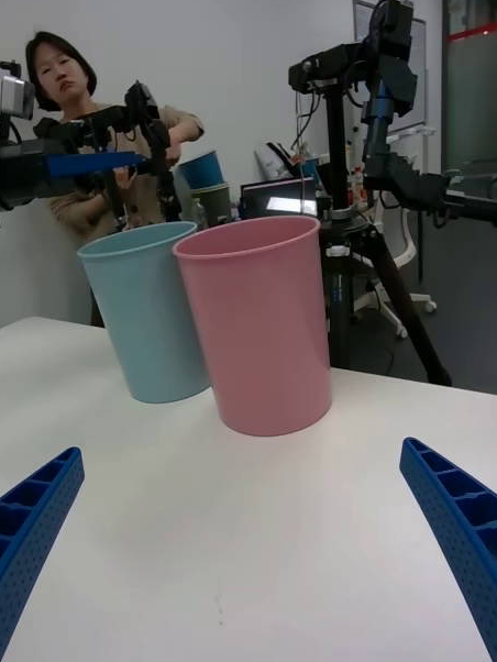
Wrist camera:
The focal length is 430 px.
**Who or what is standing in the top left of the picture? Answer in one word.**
Person

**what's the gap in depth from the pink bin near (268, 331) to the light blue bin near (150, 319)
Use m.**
0.106

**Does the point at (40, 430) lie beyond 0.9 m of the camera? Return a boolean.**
False

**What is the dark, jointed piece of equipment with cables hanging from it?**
A robot arm

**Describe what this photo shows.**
Two plastic bins, one pink and one light blue, stand on a white table, with blue gripper fingers at the lower edges of the view. Behind the table a person stands on the left among robot arms. A dark screen, a white chair and other items are in the background.

